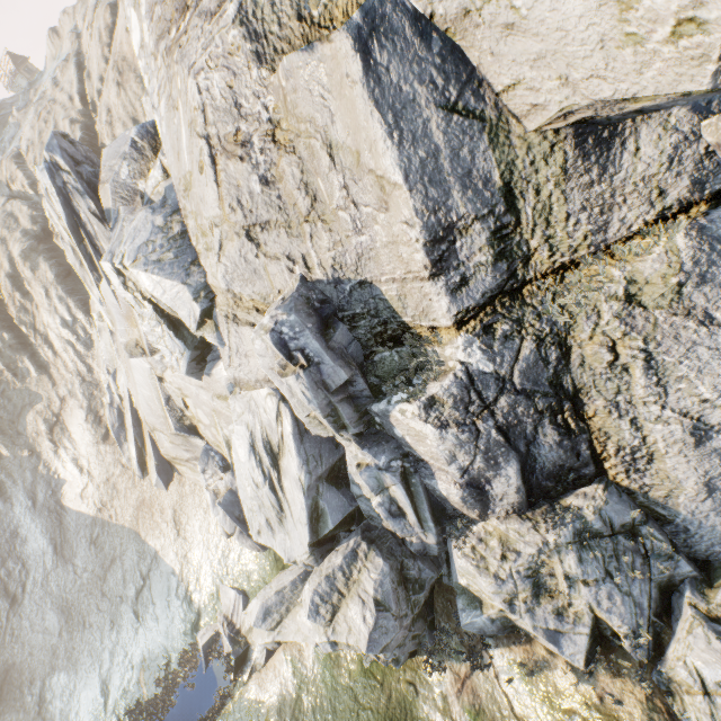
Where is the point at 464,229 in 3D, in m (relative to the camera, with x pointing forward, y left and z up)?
(6.50, -1.88, 2.36)

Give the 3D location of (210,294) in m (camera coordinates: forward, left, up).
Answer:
(11.52, 4.80, 2.11)

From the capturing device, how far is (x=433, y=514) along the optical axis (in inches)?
385

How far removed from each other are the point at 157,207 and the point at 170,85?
3.98m

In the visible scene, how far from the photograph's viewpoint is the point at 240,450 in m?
12.7

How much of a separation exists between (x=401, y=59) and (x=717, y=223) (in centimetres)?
538

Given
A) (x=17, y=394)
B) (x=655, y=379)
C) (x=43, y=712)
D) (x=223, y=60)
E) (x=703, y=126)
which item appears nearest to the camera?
(x=703, y=126)

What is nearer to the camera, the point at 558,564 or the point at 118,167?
the point at 558,564

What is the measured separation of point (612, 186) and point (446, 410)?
4942mm

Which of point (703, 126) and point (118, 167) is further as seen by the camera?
point (118, 167)

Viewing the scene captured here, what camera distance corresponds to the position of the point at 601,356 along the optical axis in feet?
22.6

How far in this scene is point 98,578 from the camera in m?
21.0

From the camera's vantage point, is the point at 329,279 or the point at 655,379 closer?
the point at 655,379

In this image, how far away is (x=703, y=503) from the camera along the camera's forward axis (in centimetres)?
722

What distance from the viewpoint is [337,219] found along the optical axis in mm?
7887

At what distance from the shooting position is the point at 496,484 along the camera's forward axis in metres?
8.45

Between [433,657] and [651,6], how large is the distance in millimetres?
13316

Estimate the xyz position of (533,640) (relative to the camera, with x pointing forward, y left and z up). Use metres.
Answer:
(8.70, -4.17, -6.76)

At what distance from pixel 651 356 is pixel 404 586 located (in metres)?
8.10

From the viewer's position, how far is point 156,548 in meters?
19.5

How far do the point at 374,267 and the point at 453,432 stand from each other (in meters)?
4.10

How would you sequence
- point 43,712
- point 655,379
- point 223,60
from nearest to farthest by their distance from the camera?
1. point 655,379
2. point 223,60
3. point 43,712

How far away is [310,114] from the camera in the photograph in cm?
697
